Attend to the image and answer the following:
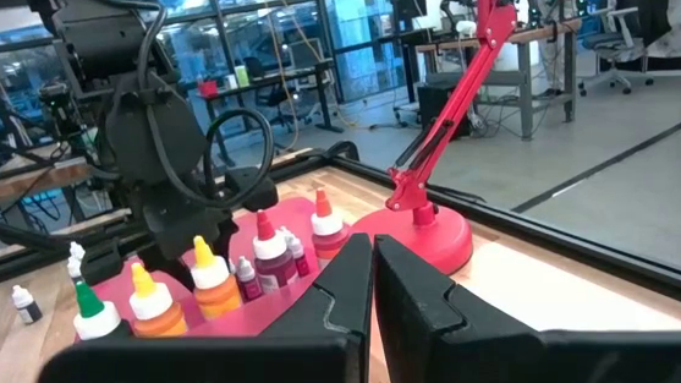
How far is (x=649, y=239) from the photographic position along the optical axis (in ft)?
5.500

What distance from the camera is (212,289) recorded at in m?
0.338

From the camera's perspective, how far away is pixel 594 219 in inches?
74.91

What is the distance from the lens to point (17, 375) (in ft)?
1.321

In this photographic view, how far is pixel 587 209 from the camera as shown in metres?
1.995

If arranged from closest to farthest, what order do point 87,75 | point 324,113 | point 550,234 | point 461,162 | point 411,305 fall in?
1. point 411,305
2. point 87,75
3. point 550,234
4. point 461,162
5. point 324,113

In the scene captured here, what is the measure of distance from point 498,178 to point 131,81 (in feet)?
8.468

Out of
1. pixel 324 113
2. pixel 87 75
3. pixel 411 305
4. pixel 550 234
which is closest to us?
pixel 411 305

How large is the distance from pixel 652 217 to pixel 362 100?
332.7cm

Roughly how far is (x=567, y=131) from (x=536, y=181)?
3.374 feet

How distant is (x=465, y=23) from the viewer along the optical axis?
3.333 m

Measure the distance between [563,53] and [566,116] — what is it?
1.871 ft

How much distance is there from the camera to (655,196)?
6.498ft

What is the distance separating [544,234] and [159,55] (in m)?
0.420

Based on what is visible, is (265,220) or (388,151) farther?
(388,151)

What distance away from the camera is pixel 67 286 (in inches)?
22.39

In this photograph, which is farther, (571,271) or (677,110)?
(677,110)

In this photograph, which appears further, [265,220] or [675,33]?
[675,33]

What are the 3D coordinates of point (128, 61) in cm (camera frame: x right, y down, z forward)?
(-17.4, -10.7, 32.6)

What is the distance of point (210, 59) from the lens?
12.962 ft

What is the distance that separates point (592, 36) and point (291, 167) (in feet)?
13.491

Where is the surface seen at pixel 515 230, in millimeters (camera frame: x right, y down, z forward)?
(203, 45, 462)

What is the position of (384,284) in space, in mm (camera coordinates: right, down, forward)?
(10, 21, 88)
